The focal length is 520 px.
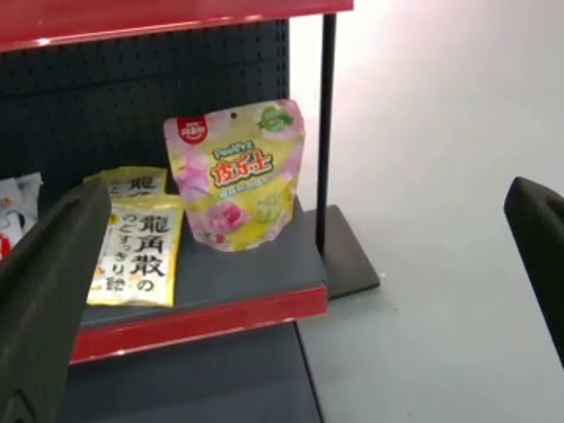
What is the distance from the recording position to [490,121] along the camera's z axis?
1.851m

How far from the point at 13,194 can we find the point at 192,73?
308 millimetres

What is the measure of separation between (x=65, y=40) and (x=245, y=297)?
15.55 inches

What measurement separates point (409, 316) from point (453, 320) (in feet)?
0.344

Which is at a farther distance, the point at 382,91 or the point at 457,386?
the point at 382,91

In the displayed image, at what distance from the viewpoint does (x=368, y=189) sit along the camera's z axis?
162.3 cm

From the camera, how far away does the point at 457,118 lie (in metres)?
1.850

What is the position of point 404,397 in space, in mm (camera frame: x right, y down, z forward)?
(265, 400, 1117)

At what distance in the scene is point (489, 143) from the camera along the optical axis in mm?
1782

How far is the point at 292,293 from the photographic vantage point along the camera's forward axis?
67.2 centimetres

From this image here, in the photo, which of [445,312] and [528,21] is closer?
[445,312]

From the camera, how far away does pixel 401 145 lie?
1.755 meters

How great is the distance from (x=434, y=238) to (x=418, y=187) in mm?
205

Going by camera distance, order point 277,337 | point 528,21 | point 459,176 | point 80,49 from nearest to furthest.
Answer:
point 80,49
point 277,337
point 459,176
point 528,21

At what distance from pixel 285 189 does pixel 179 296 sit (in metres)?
0.197

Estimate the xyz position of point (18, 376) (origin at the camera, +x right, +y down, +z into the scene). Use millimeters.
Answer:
(-41, 26, 79)

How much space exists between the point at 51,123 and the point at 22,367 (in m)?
0.755

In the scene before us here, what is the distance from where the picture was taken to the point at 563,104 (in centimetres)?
192.6

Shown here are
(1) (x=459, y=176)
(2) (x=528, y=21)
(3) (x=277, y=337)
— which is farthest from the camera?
(2) (x=528, y=21)

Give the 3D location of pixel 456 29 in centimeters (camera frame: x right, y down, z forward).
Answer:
(75.7, -78.7, 226.1)

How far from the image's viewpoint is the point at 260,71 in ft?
2.555

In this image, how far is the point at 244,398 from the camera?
3.241 ft

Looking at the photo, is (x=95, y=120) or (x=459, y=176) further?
(x=459, y=176)
